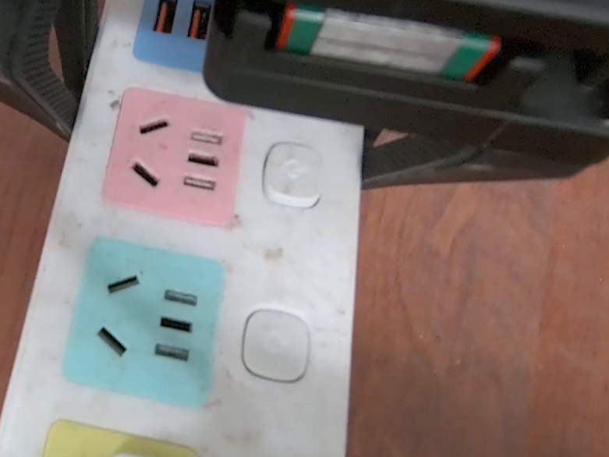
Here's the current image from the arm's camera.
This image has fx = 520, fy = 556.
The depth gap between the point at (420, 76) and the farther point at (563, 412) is 9 cm.
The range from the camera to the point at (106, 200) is 12 cm.
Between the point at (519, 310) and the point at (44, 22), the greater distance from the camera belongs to the point at (519, 310).
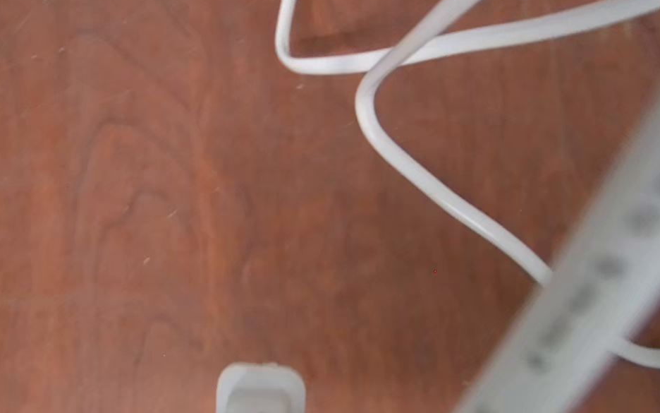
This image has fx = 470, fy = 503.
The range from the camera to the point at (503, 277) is 16 cm.
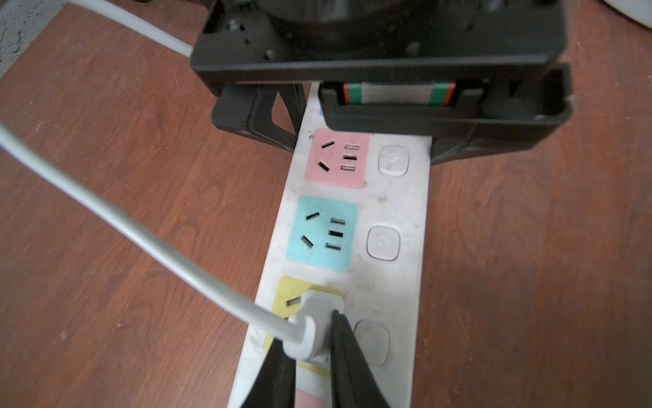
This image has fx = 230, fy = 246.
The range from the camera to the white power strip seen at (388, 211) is 11 cm.
